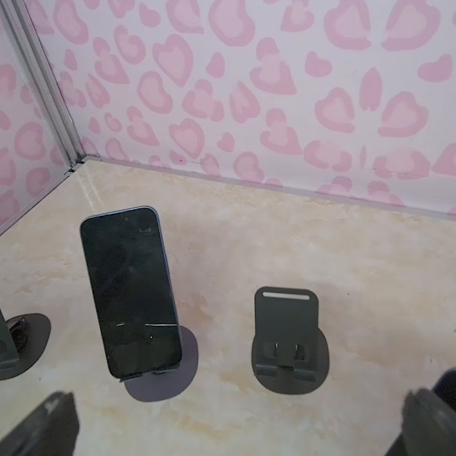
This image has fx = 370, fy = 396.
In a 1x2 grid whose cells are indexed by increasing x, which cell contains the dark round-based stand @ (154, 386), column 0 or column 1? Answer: column 0
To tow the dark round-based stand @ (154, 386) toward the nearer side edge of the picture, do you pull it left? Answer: yes
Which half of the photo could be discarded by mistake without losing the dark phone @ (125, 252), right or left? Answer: right
